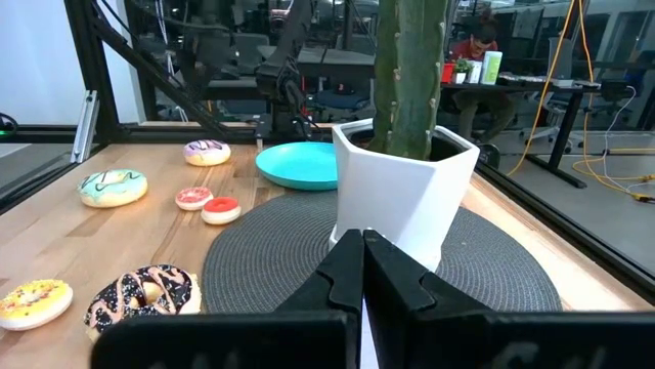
### Side offset from my fingertips to the brown donut?
Roughly 0.161 meters to the left for the brown donut.

### What's the distance between the gripper's fingertips and the white pot seen at (401,194)?
I'd put it at 0.193 meters.

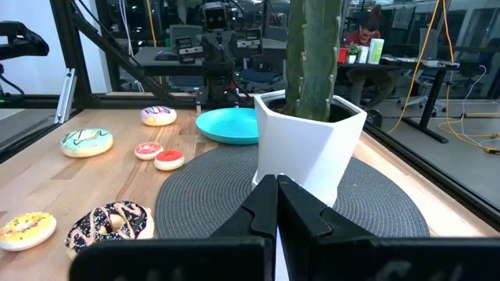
### Side offset from my fingertips to the white pot seen at (306,147)?
Roughly 0.052 meters to the right for the white pot seen at (306,147).

### What's the distance between the gripper's fingertips and the brown donut?
I'd put it at 0.247 meters.

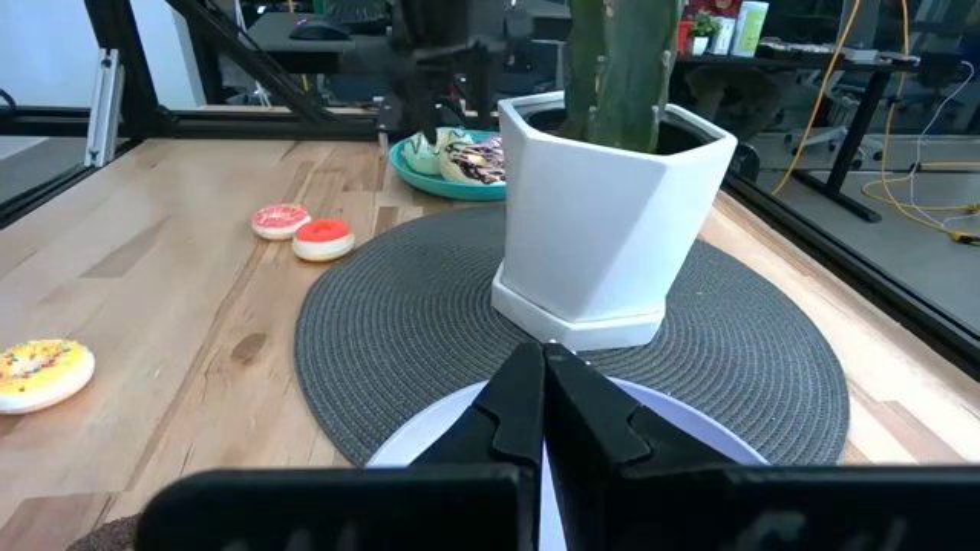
### Side offset from my fingertips to the yellow donut?
Roughly 0.257 meters to the left for the yellow donut.

